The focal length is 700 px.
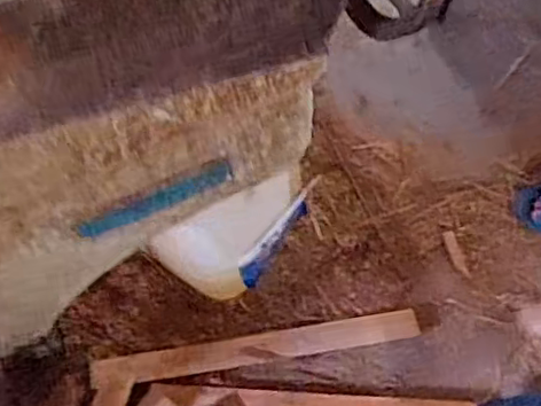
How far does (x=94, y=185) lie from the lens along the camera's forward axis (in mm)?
576

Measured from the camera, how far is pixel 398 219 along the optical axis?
1168mm

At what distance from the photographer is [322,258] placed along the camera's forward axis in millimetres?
1149

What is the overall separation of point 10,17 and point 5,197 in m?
0.201

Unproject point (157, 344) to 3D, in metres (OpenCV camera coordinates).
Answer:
(-0.177, 0.222, 1.093)

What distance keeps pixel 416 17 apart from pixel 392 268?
1.925 ft

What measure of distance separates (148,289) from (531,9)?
0.812 meters

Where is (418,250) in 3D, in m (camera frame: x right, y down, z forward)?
(0.241, 0.078, 1.151)

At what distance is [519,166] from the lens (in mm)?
1210

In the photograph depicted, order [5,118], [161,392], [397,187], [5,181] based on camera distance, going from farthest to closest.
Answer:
[397,187] → [161,392] → [5,181] → [5,118]

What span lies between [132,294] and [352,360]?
367mm

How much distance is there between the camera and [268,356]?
1.088 m

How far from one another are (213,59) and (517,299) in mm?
795

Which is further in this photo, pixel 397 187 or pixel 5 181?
pixel 397 187

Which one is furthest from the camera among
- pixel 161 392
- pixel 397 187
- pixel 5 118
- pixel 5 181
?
pixel 397 187

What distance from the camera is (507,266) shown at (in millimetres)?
1133

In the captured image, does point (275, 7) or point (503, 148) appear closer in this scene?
point (275, 7)

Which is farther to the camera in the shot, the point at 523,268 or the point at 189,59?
the point at 523,268

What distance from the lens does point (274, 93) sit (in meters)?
0.574

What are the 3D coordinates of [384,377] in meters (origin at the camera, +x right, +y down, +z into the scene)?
(0.175, 0.268, 1.078)

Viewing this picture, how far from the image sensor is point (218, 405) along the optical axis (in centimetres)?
105.4

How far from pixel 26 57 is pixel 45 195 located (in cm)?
18.1

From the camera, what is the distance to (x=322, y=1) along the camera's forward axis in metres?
0.481
